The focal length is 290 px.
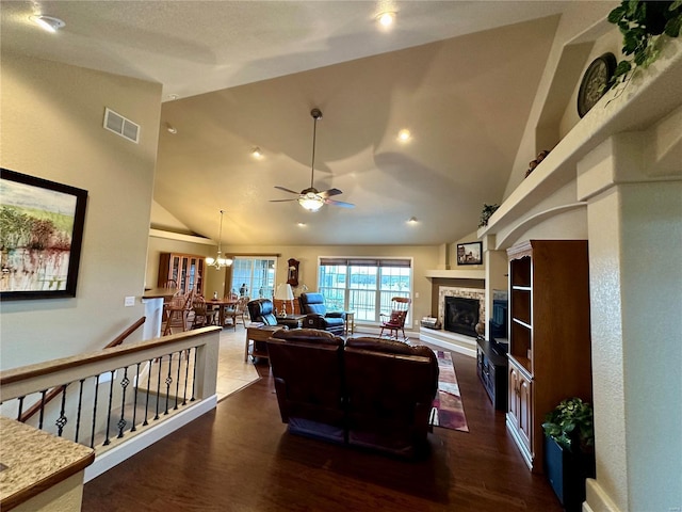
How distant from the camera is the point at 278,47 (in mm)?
2520

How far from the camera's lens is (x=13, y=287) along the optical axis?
2.45 meters

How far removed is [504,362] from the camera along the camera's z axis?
11.8 ft

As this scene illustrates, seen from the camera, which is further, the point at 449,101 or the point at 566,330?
the point at 449,101

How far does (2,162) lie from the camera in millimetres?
2367

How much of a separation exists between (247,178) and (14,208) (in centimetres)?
386

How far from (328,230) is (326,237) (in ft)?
1.51

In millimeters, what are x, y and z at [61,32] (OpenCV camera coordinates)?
(-2211, -1764, 2285)

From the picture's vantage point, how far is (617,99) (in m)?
1.52

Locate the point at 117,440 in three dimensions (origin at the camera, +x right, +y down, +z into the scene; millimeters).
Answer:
(-1805, 1486, 2338)

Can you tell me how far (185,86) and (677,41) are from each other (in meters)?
3.89

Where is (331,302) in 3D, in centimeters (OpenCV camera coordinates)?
(-27, 139, 870)

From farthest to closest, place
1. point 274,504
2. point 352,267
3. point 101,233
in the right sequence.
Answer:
point 352,267 → point 101,233 → point 274,504

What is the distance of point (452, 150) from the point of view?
4645mm

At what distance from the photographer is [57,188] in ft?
8.86

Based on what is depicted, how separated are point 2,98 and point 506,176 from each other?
6.17m

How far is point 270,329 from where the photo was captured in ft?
16.6

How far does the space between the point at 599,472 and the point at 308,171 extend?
523 cm

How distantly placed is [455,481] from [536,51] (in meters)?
4.18

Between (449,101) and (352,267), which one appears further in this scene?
(352,267)

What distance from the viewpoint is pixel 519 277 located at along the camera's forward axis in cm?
321

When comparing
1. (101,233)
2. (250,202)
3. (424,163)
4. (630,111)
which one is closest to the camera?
(630,111)

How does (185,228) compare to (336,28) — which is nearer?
(336,28)
